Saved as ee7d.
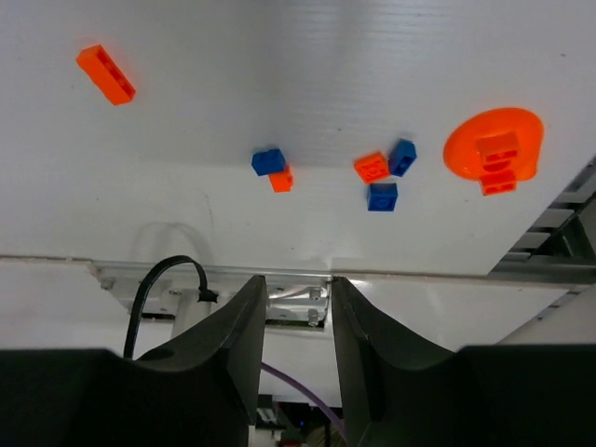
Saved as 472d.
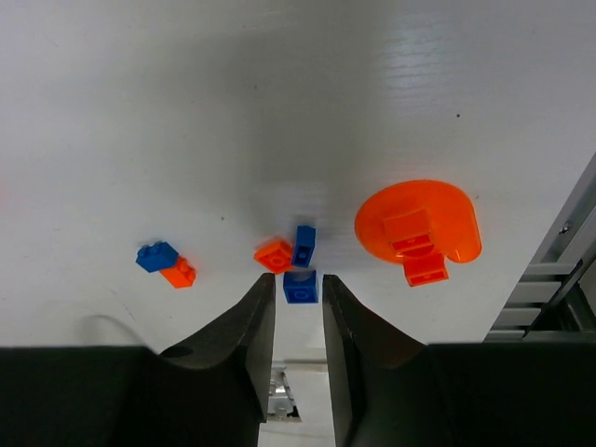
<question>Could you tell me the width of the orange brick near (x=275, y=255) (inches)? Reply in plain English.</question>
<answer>Best guess: 0.7 inches.</answer>
